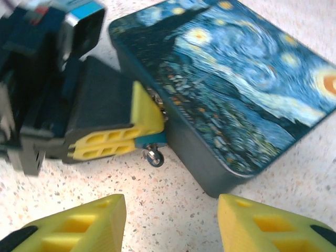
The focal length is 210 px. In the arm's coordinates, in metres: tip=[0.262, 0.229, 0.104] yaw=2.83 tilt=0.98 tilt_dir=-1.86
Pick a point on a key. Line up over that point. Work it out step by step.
Key: at (155, 156)
Spot straight below the gripper: (175, 223)
Error right in the picture ≈ -0.013 m
Error up in the picture ≈ 0.041 m
Picture right, in the arm's axes = (cos(yaw), sin(yaw)) = (cos(2.83), sin(2.83)) = (-0.952, 0.307)
Picture up, in the arm's axes = (-sin(yaw), cos(yaw)) = (-0.307, -0.952)
Move = error right × picture right + error up × picture up = -0.013 × (-0.952, 0.307) + 0.041 × (-0.307, -0.952) = (0.000, -0.043) m
New position = tip + move = (0.262, 0.229) + (0.000, -0.043) = (0.262, 0.186) m
Distance to move = √(0.000² + (-0.043)²) = 0.043 m
Lined up before the move (within 0.02 m)? 0.043 ≥ 0.02, so no
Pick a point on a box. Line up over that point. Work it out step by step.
Box: at (236, 89)
Spot straight below the gripper: (175, 223)
Error right in the picture ≈ 0.047 m
Error up in the picture ≈ 0.083 m
Picture right, in the arm's axes = (cos(yaw), sin(yaw)) = (cos(2.83), sin(2.83)) = (-0.952, 0.307)
Picture up, in the arm's axes = (-sin(yaw), cos(yaw)) = (-0.307, -0.952)
Move = error right × picture right + error up × picture up = 0.047 × (-0.952, 0.307) + 0.083 × (-0.307, -0.952) = (-0.070, -0.065) m
New position = tip + move = (0.262, 0.229) + (-0.070, -0.065) = (0.192, 0.164) m
Distance to move = √((-0.070)² + (-0.065)²) = 0.096 m
Lined up before the move (within 0.02 m)? 0.096 ≥ 0.02, so no
